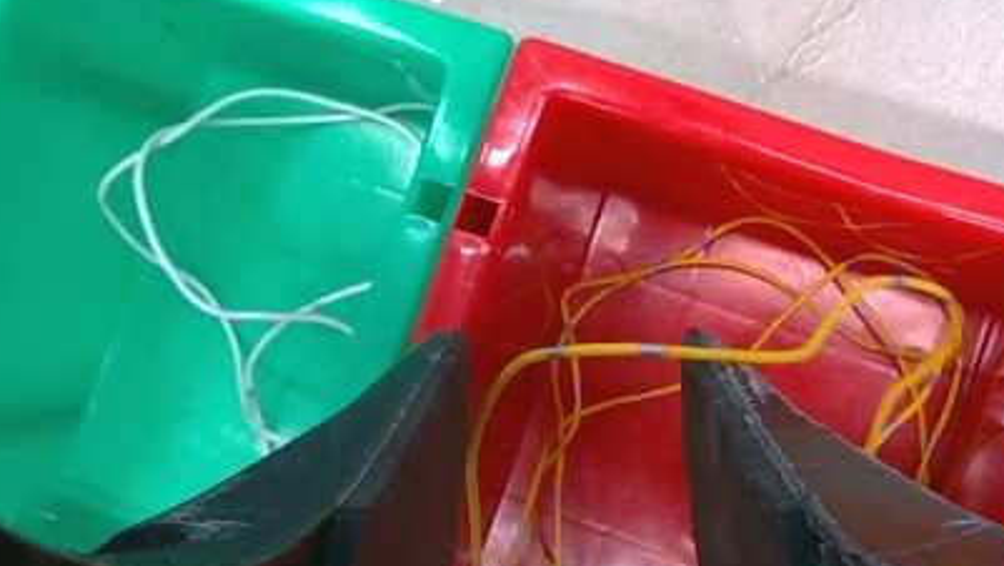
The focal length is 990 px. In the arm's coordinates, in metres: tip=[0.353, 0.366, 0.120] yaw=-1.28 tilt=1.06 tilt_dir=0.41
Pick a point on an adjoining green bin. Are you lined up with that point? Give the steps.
Adjoining green bin: at (23, 379)
Spot straight below the gripper: (658, 376)
Error right in the picture: about -0.156 m
Error up in the picture: about -0.001 m
Picture right, in the arm's axes = (cos(yaw), sin(yaw)) = (cos(-1.28), sin(-1.28)) = (0.287, -0.958)
Picture up, in the arm's axes = (-sin(yaw), cos(yaw)) = (0.958, 0.287)
Move = error right * picture right + error up * picture up = -0.156 * (0.287, -0.958) + (-0.001) * (0.958, 0.287) = (-0.046, 0.149) m
Target = tip + move = (0.353, 0.366) + (-0.046, 0.149) = (0.307, 0.515) m
Distance to move = sqrt((-0.046)^2 + 0.149^2) = 0.156 m
Lined up (within 0.02 m)? 0.156 >= 0.02, so no
